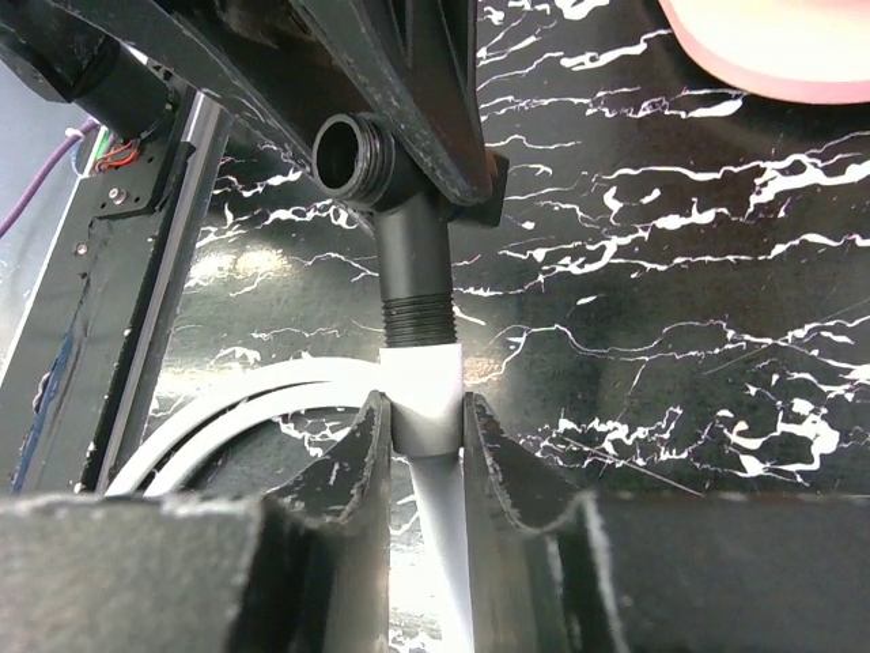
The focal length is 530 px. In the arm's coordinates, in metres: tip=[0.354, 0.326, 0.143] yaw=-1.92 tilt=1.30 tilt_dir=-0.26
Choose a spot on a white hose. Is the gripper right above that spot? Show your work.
White hose: pixel (316, 395)
Going straight down, the gripper lands at: (434, 401)
Error right in the image ~ -0.115 m
Error up in the image ~ 0.050 m
Image right, in the arm's axes = (cos(yaw), sin(yaw)) = (cos(-1.92), sin(-1.92)) = (-0.342, -0.940)
Image up, in the arm's axes = (-sin(yaw), cos(yaw)) = (0.940, -0.342)
Move = error right * image right + error up * image up = -0.115 * (-0.342, -0.940) + 0.050 * (0.940, -0.342) = (0.086, 0.091) m
New position = tip + move = (0.354, 0.326) + (0.086, 0.091) = (0.440, 0.417) m
Distance to move = sqrt(0.086**2 + 0.091**2) = 0.125 m
Lined up (within 0.02 m)? 0.125 >= 0.02, so no
